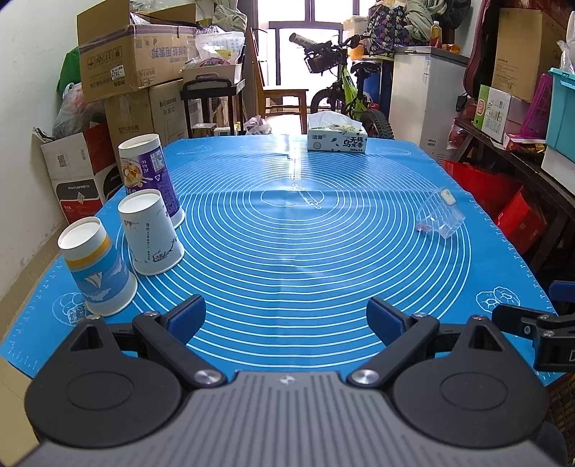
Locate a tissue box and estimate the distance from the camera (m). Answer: (336,138), 0.549 m
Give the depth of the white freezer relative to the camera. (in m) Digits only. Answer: 1.231
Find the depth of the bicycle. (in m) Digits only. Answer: 1.390
